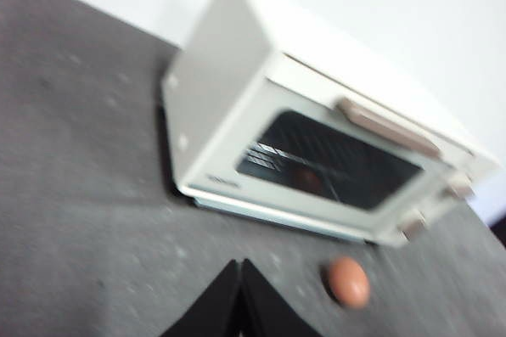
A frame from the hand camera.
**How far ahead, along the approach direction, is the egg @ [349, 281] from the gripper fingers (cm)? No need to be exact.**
27 centimeters

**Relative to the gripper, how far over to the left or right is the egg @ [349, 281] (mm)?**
123 millimeters to the right

